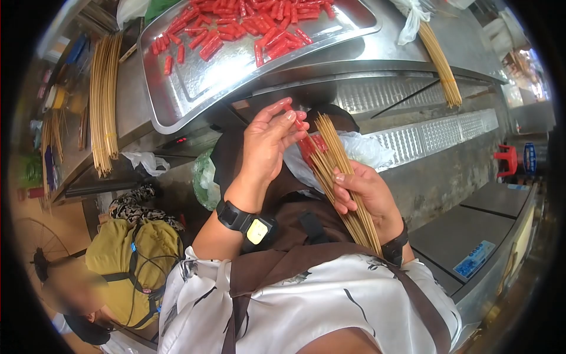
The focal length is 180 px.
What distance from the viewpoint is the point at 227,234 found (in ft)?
0.88

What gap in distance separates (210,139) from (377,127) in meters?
0.95

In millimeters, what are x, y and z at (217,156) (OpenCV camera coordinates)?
(-206, -47, 527)

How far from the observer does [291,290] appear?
0.16 metres

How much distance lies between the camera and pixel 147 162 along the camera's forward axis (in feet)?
1.42

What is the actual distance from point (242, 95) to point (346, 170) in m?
0.23

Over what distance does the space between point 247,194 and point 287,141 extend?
10.6cm

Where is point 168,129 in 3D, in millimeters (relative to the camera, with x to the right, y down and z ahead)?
(-155, -56, 203)

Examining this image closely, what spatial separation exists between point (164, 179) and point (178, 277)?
106.8 cm

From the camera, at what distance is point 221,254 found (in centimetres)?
25.7

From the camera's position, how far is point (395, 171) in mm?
1022

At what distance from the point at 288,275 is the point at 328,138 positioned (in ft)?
0.65

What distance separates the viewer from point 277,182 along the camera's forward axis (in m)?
0.37

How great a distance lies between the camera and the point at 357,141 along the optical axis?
0.35 meters

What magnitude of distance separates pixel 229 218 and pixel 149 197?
1001mm

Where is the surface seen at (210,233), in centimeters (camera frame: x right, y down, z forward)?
(-12.1, 10.1, 26.5)

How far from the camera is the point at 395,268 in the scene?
7.30 inches

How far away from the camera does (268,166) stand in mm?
257
